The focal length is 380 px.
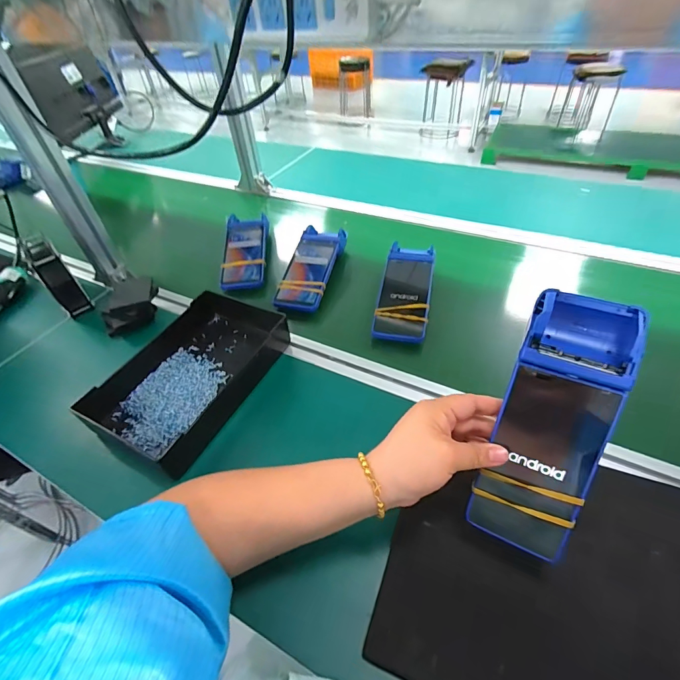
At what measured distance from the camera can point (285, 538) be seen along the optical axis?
31.4 centimetres

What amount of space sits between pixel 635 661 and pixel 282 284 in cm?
61.6

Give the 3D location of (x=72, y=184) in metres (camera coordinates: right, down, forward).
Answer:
(-0.439, -0.255, 0.623)

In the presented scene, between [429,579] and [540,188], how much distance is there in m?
1.388

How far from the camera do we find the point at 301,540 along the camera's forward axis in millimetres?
331

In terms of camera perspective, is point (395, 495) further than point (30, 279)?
No

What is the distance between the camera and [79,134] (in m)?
1.221

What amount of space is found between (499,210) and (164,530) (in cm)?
146.2

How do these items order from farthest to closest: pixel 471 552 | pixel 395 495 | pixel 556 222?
pixel 556 222, pixel 471 552, pixel 395 495

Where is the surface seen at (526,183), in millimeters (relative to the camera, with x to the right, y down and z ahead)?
(656, -551, 1338)

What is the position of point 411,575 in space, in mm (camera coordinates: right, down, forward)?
(68, 223, 360)

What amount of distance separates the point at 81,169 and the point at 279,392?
47.08 inches

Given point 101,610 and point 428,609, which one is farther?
point 428,609

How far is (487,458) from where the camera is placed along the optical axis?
329 millimetres

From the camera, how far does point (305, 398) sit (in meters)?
0.566

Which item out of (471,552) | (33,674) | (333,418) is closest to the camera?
(33,674)

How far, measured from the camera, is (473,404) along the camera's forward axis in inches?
13.63

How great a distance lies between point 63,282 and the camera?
2.119 feet

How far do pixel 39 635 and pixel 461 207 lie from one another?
1.513 meters

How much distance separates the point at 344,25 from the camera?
0.410 metres

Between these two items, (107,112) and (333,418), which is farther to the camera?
(107,112)

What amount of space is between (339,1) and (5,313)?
74.6 centimetres

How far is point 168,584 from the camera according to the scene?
0.847 feet
